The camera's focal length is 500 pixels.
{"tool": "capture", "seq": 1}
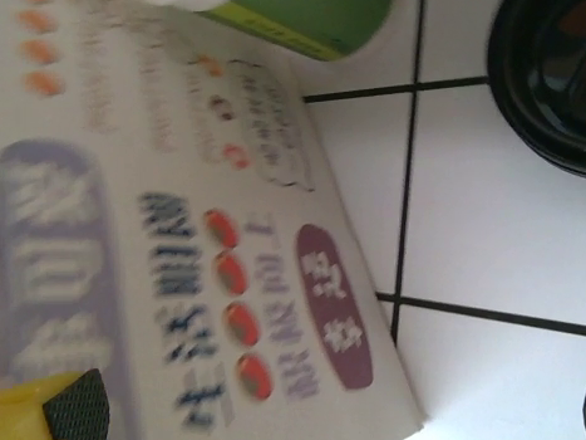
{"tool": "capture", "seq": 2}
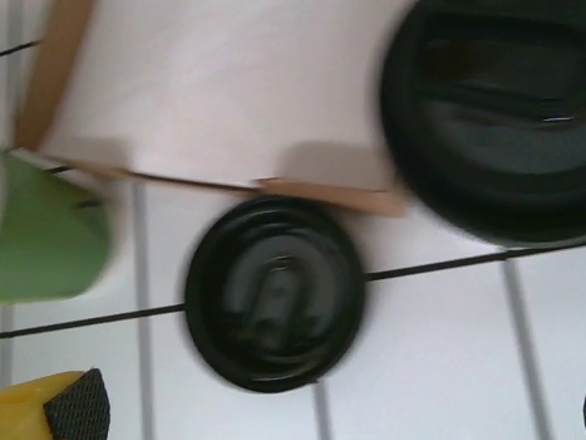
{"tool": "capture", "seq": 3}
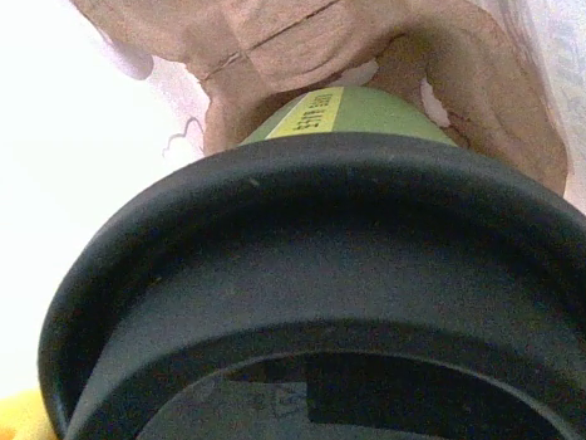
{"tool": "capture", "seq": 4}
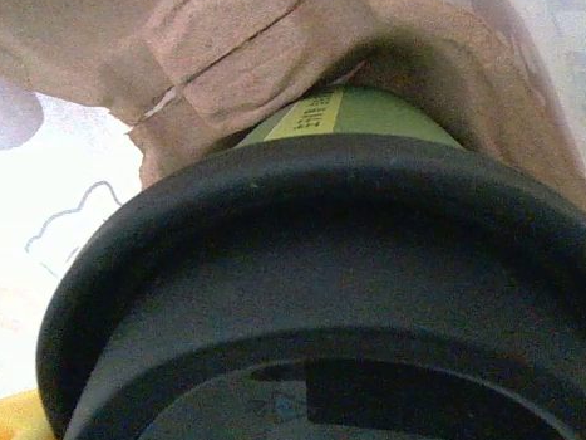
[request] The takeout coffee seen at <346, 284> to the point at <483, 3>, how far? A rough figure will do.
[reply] Approx. 12 centimetres
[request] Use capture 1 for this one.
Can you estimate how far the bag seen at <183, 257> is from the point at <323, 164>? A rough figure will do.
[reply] Approx. 12 centimetres
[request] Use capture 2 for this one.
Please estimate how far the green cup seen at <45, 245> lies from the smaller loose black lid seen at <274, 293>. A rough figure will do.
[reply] Approx. 11 centimetres
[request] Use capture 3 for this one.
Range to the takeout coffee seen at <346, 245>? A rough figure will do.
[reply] Approx. 6 centimetres
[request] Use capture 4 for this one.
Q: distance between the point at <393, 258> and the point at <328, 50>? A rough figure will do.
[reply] Approx. 7 centimetres
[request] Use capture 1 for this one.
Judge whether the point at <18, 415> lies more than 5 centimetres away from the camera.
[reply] Yes
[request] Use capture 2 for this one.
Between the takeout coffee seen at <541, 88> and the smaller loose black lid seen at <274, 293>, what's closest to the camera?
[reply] The takeout coffee
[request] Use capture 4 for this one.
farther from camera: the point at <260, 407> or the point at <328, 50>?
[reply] The point at <328, 50>
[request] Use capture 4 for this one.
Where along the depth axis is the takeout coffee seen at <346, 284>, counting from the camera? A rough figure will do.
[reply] Approx. 5 centimetres
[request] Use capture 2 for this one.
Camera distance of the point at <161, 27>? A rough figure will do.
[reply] Approx. 28 centimetres
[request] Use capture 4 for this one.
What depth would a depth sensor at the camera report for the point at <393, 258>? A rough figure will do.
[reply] Approx. 6 centimetres
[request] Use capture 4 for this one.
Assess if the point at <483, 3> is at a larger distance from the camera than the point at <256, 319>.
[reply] Yes
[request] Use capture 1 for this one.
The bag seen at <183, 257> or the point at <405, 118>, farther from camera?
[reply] The point at <405, 118>
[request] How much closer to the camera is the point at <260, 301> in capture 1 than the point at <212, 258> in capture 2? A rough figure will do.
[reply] 8 centimetres
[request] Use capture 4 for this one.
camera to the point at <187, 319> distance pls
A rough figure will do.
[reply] Approx. 6 centimetres
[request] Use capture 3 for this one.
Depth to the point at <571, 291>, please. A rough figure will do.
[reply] Approx. 7 centimetres
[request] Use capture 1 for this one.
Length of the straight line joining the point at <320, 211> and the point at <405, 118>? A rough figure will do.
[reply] Approx. 6 centimetres
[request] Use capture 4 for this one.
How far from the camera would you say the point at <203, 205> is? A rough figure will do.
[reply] Approx. 6 centimetres
